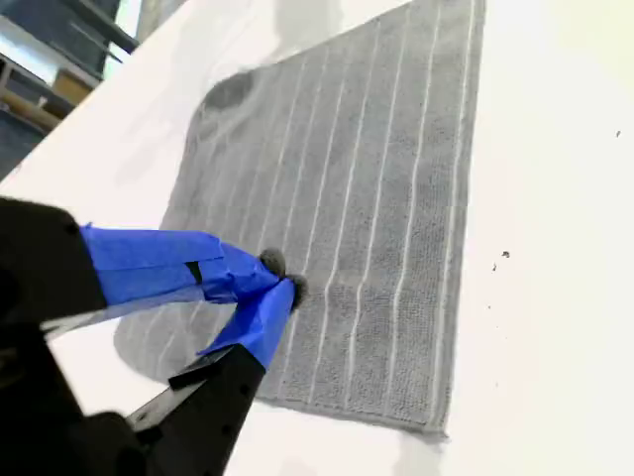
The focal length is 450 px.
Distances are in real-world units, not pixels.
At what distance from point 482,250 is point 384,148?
0.306 feet

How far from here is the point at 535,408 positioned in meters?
0.187

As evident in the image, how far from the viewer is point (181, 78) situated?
0.474m

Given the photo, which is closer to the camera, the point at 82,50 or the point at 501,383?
the point at 501,383

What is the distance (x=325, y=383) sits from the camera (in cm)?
24.5

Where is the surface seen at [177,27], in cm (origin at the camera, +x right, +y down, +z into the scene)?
(-16.6, -24.5, 52.4)

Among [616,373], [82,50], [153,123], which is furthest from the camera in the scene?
[82,50]

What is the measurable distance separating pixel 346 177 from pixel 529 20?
0.131m

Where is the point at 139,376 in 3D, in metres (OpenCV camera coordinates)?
(-0.136, 0.104, 0.338)

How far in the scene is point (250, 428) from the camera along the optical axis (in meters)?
0.263

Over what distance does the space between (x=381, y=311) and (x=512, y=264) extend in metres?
0.070

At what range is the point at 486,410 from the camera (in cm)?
19.8

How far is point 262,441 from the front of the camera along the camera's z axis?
0.255m

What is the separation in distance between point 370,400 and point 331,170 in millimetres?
147

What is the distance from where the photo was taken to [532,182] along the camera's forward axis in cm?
21.3

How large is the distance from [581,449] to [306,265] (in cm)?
16.8

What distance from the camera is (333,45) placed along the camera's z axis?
33.9cm

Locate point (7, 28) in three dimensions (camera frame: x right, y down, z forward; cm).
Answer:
(-149.4, -99.9, 211.9)

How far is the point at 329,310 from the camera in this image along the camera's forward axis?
10.26 inches

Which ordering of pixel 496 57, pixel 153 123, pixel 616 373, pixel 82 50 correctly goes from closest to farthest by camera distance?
pixel 616 373
pixel 496 57
pixel 153 123
pixel 82 50

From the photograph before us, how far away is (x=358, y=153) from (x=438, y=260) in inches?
3.76

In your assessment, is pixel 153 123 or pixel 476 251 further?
pixel 153 123

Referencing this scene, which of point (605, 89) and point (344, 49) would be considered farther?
point (344, 49)
